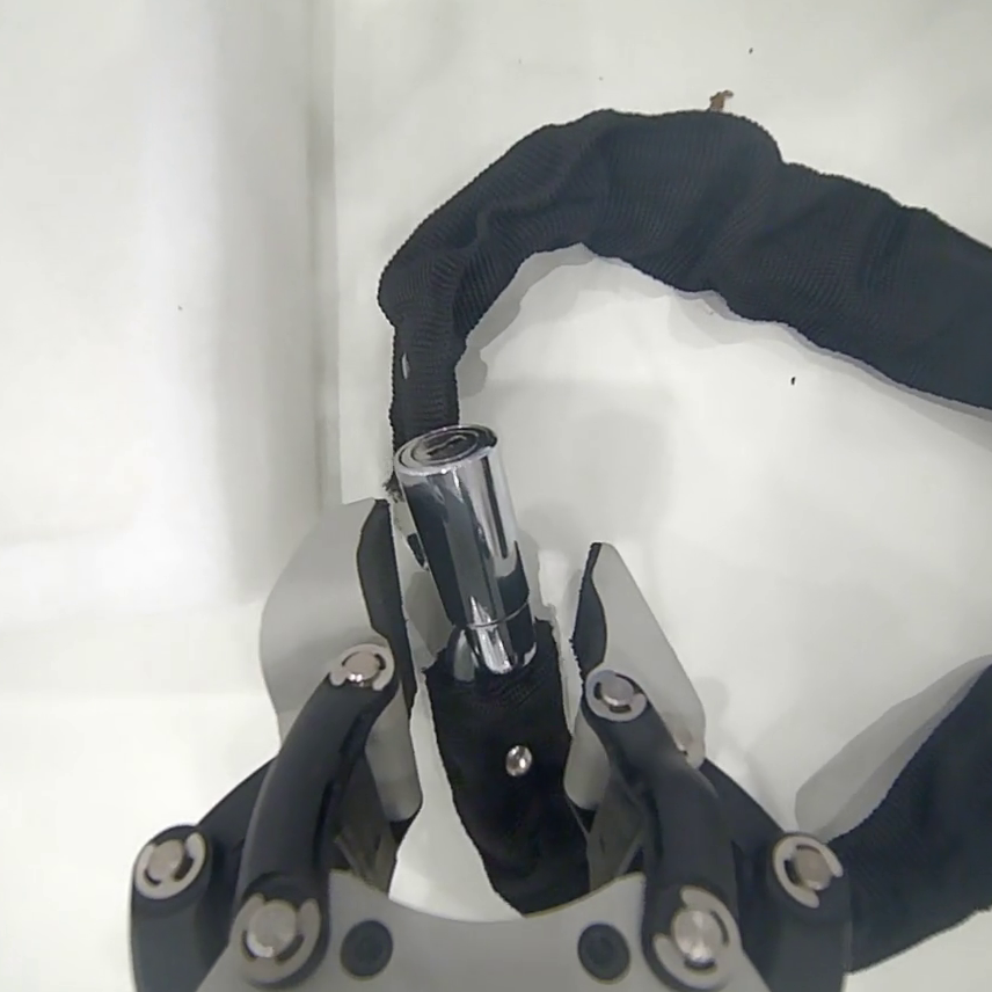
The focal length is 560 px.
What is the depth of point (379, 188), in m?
0.135
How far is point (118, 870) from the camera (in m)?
0.147
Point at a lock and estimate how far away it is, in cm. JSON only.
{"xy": [459, 542], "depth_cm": 9.6}
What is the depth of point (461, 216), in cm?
11.0
